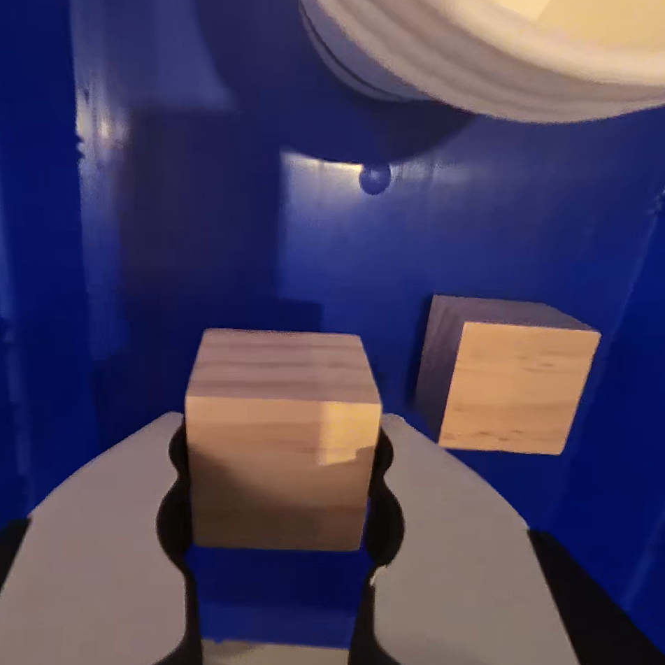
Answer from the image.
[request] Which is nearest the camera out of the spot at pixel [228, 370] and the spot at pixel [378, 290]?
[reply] The spot at pixel [228, 370]
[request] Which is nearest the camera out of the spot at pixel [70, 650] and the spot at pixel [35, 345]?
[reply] The spot at pixel [70, 650]
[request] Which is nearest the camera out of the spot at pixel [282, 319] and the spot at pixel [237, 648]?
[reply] The spot at pixel [282, 319]
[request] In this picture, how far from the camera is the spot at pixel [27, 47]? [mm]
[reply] 152 millimetres
